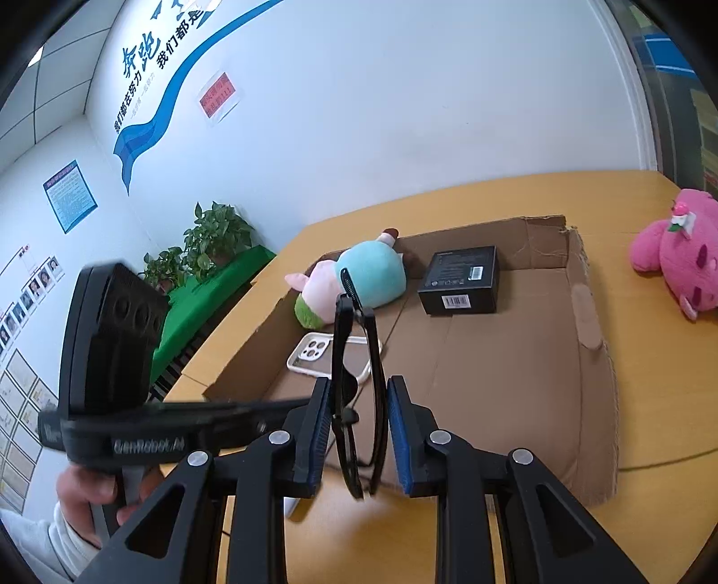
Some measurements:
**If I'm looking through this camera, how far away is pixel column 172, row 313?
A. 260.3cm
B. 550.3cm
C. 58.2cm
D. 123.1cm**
D.

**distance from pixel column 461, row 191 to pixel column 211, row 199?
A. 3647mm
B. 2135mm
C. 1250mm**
C.

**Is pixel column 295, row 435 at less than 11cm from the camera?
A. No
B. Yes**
B.

